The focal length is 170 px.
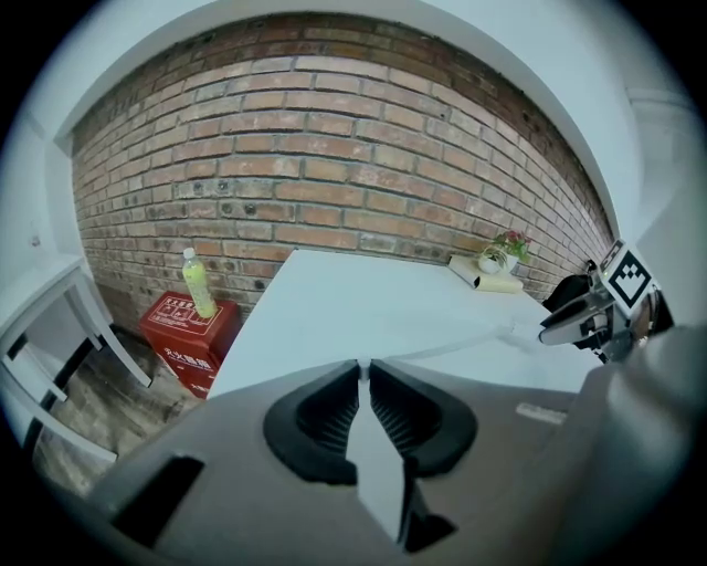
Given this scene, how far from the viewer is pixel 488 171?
0.385 m

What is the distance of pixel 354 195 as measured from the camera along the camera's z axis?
1.327 ft

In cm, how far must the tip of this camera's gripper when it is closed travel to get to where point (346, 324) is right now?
12.4

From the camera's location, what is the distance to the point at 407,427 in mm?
68

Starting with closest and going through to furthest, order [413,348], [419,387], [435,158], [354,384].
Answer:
[419,387] < [354,384] < [413,348] < [435,158]

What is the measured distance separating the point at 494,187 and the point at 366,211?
437 mm

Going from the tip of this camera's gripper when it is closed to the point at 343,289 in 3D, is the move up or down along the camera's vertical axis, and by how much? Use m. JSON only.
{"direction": "up", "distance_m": 0.036}

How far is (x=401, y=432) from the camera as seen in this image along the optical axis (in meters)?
0.073

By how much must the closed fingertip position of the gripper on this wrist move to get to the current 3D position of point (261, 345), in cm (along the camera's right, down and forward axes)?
(-12.1, 2.4, 6.3)

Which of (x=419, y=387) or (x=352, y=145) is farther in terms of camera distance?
(x=352, y=145)

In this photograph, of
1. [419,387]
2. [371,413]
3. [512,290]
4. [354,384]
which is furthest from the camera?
[512,290]

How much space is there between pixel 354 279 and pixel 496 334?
0.305 meters

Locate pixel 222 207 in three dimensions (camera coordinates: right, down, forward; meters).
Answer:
(-0.380, -0.205, 0.370)

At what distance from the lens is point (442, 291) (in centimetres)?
36.9

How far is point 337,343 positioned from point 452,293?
305 millimetres

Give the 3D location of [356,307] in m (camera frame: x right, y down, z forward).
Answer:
(-0.003, 0.045, 0.269)

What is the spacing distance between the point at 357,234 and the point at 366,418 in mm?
415

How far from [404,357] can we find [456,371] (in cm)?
7.3

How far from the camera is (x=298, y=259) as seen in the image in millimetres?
396

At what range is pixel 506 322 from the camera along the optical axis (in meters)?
0.290

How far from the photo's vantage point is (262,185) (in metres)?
0.363

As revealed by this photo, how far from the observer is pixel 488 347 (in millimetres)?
221

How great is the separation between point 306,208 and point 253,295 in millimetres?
344

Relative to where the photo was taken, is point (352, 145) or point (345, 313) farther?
point (352, 145)

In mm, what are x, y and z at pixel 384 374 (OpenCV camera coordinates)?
(16, 56, 90)

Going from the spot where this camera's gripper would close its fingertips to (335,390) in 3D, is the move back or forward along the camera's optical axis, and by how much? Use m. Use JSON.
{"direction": "back", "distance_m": 0.031}

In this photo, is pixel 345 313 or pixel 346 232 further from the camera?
pixel 346 232
